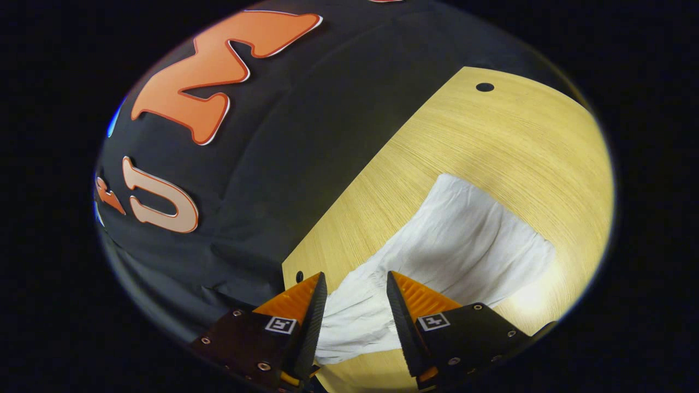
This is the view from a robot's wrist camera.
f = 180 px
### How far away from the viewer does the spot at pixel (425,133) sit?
~35.6 centimetres

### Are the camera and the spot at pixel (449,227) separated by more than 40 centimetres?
nope

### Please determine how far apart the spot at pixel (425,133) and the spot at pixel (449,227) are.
~26.4 centimetres

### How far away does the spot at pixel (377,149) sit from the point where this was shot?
~47.3 centimetres

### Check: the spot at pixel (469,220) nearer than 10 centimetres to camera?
nope

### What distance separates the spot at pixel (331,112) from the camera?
~35.5 centimetres

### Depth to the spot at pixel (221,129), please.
~28.5 centimetres

